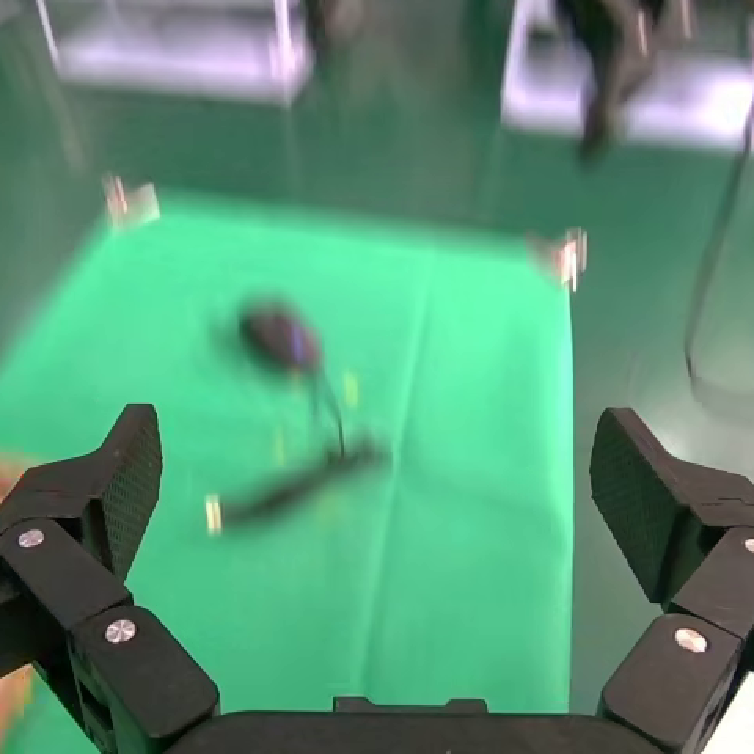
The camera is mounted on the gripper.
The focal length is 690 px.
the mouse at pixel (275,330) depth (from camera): 68 centimetres
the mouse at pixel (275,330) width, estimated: 6 centimetres
